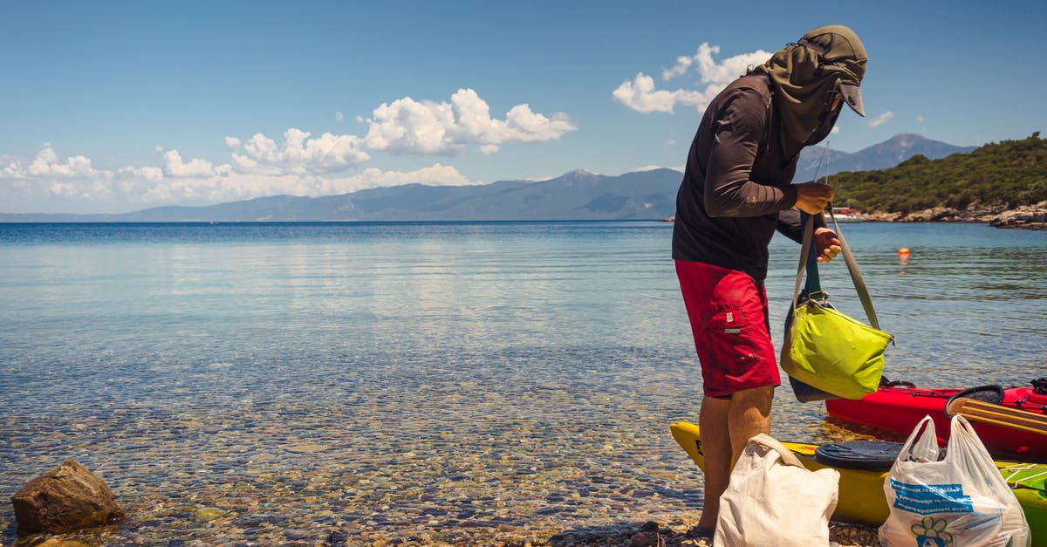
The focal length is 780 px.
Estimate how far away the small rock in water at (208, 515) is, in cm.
520.9
